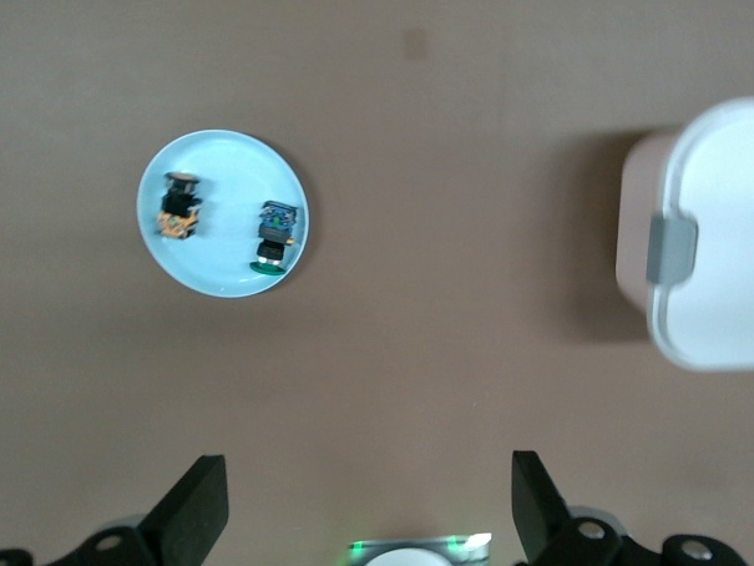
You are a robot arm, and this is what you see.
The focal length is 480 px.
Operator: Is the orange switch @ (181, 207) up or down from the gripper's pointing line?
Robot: Up
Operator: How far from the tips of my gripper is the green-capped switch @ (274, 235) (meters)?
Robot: 0.399 meters
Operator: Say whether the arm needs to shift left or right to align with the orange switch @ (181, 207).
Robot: Left
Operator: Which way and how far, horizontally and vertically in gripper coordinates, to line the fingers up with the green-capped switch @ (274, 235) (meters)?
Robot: Left by 0.130 meters, then up by 0.079 meters
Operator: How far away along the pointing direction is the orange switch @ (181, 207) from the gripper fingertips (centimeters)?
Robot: 36.2 centimeters
